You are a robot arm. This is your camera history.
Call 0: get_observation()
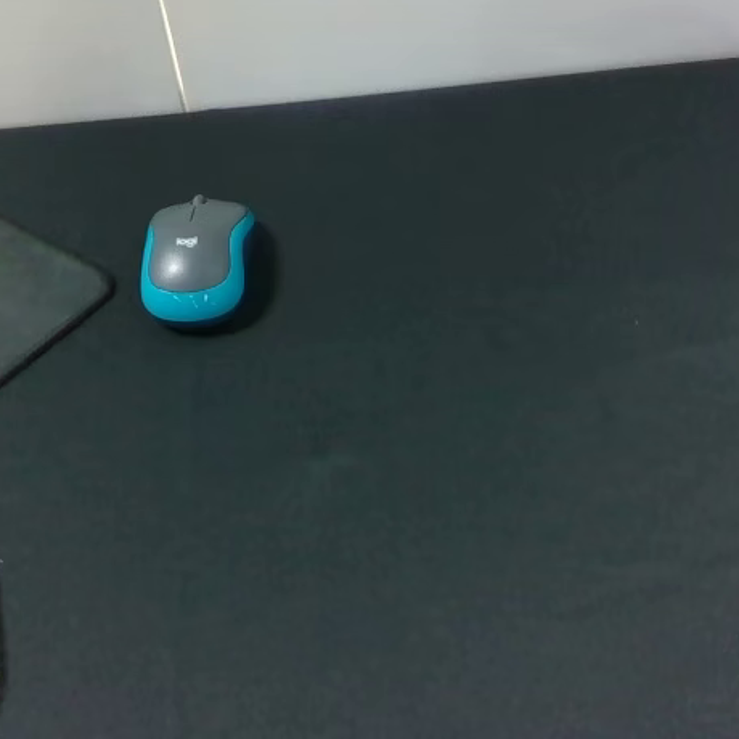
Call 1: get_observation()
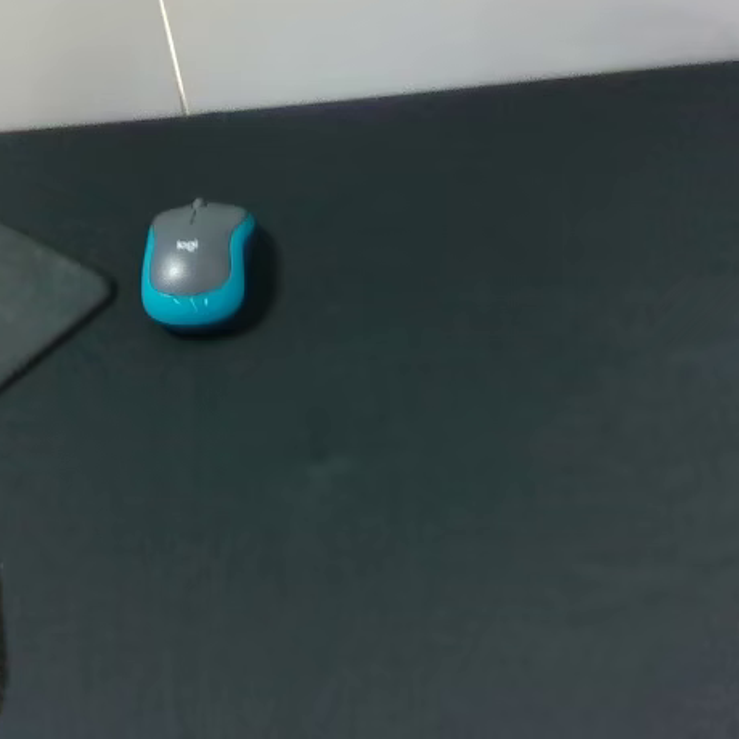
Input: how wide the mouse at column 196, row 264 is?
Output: 5.5 centimeters
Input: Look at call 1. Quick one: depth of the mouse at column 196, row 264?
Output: 49.7 centimeters
